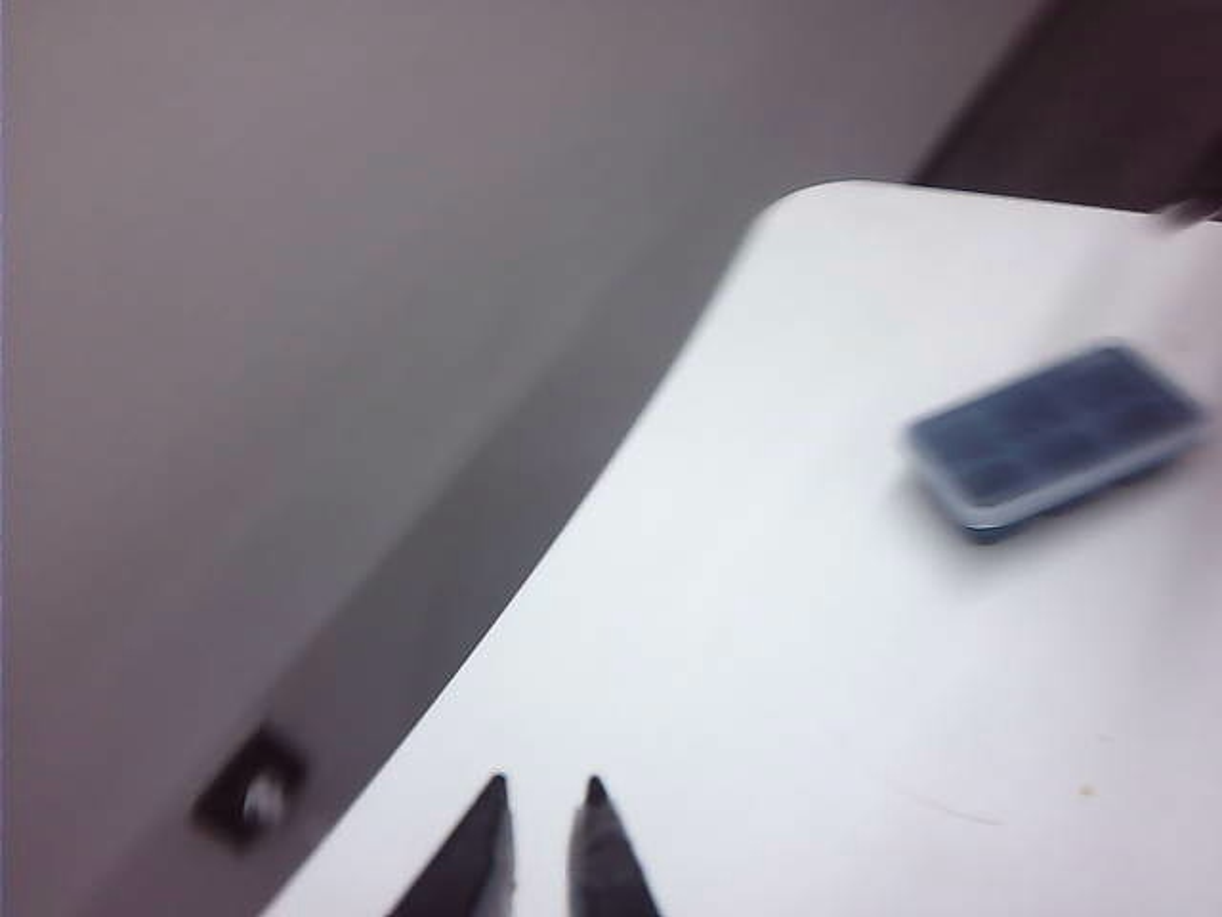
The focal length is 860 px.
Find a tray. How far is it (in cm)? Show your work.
Location: (1054, 436)
Edges: (927, 492), (1175, 382)
Size in pixels = √((1175 - 927)² + (492 - 382)²) = 271 px
Actual size ≈ 11.9 cm
Distance from the camera = focal length · actual size / size in pixels = 860 · 11.9 / 271 = 37.8 cm
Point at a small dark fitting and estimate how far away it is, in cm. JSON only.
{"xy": [251, 791], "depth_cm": 74.9}
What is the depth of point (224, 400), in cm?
61.7
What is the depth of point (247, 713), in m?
0.720
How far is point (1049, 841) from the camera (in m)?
0.305
